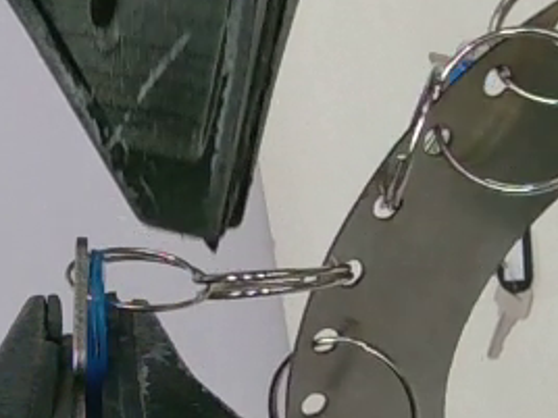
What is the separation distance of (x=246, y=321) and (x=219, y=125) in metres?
0.622

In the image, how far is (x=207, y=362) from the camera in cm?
71.5

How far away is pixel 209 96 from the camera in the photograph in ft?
0.423

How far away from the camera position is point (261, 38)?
13.2 centimetres

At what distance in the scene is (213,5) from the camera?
126 millimetres

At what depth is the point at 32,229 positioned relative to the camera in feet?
2.173

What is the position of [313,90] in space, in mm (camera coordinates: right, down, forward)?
(24, -93, 730)

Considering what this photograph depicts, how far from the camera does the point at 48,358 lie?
106 millimetres

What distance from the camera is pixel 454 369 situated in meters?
0.595

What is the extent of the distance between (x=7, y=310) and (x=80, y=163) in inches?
5.13

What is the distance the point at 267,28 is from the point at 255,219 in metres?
0.647

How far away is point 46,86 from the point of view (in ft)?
2.287

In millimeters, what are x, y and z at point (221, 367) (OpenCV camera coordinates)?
(-48, 125, 720)

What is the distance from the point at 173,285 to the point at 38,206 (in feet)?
0.405

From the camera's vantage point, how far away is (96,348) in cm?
11.3

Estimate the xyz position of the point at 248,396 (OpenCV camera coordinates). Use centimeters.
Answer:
(-2.7, 14.9, 72.6)
